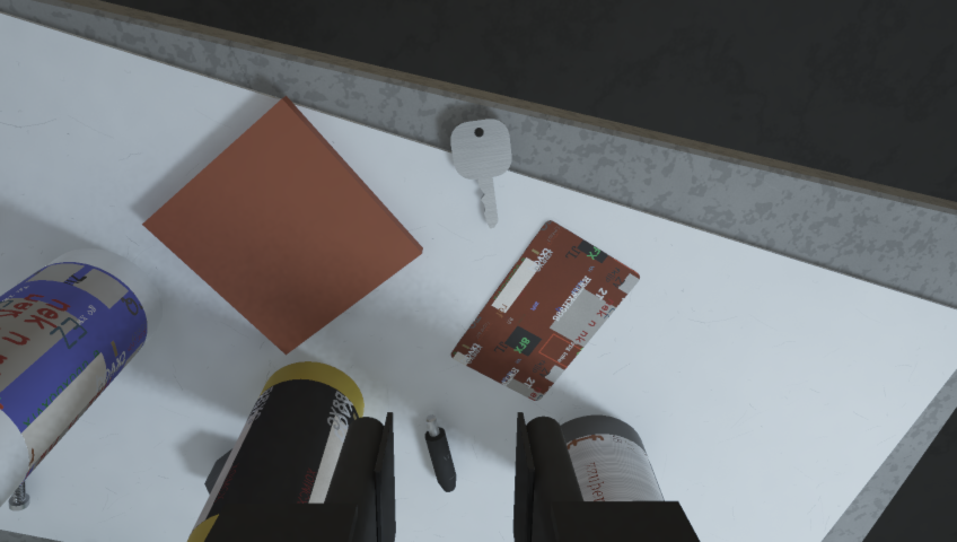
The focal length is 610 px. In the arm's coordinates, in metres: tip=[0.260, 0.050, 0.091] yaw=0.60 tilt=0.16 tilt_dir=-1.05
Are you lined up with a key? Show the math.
Key: pixel (482, 157)
Going straight down, the gripper lands at: (462, 175)
Error right in the picture: about 0.008 m
Error up in the picture: about 0.009 m
Picture right, in the arm's axes = (cos(yaw), sin(yaw)) = (cos(0.60), sin(0.60)) = (0.825, 0.565)
Picture up, in the arm's axes = (-sin(yaw), cos(yaw)) = (-0.565, 0.825)
Move = error right * picture right + error up * picture up = 0.008 * (0.825, 0.565) + 0.009 * (-0.565, 0.825) = (0.002, 0.012) m
New position = tip + move = (0.260, 0.050) + (0.002, 0.012) = (0.262, 0.062) m
Length of the move = sqrt(0.002^2 + 0.012^2) = 0.012 m
Lined up (within 0.02 m)? 0.012 < 0.02, so yes
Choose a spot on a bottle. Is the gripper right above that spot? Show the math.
Bottle: pixel (287, 442)
Going straight down, the gripper lands at: (462, 175)
Error right in the picture: about -0.071 m
Error up in the picture: about -0.097 m
Picture right, in the arm's axes = (cos(yaw), sin(yaw)) = (cos(0.60), sin(0.60)) = (0.825, 0.565)
Picture up, in the arm's axes = (-sin(yaw), cos(yaw)) = (-0.565, 0.825)
Move = error right * picture right + error up * picture up = -0.071 * (0.825, 0.565) + (-0.097) * (-0.565, 0.825) = (-0.004, -0.120) m
New position = tip + move = (0.260, 0.050) + (-0.004, -0.120) = (0.256, -0.070) m
Length of the move = sqrt((-0.004)^2 + (-0.120)^2) = 0.120 m
Lined up (within 0.02 m)? 0.120 >= 0.02, so no
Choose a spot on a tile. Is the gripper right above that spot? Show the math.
Tile: pixel (284, 229)
Going straight down, the gripper lands at: (462, 175)
Error right in the picture: about -0.077 m
Error up in the picture: about -0.024 m
Picture right, in the arm's axes = (cos(yaw), sin(yaw)) = (cos(0.60), sin(0.60)) = (0.825, 0.565)
Picture up, in the arm's axes = (-sin(yaw), cos(yaw)) = (-0.565, 0.825)
Move = error right * picture right + error up * picture up = -0.077 * (0.825, 0.565) + (-0.024) * (-0.565, 0.825) = (-0.050, -0.063) m
New position = tip + move = (0.260, 0.050) + (-0.050, -0.063) = (0.210, -0.013) m
Length of the move = sqrt((-0.050)^2 + (-0.063)^2) = 0.080 m
Lined up (within 0.02 m)? 0.080 >= 0.02, so no
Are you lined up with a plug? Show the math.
Plug: pixel (440, 455)
Going straight down, the gripper lands at: (462, 175)
Error right in the picture: about -0.010 m
Error up in the picture: about -0.147 m
Picture right, in the arm's axes = (cos(yaw), sin(yaw)) = (cos(0.60), sin(0.60)) = (0.825, 0.565)
Picture up, in the arm's axes = (-sin(yaw), cos(yaw)) = (-0.565, 0.825)
Move = error right * picture right + error up * picture up = -0.010 * (0.825, 0.565) + (-0.147) * (-0.565, 0.825) = (0.075, -0.127) m
New position = tip + move = (0.260, 0.050) + (0.075, -0.127) = (0.335, -0.077) m
Length of the move = sqrt(0.075^2 + (-0.127)^2) = 0.147 m
Lined up (within 0.02 m)? 0.147 >= 0.02, so no
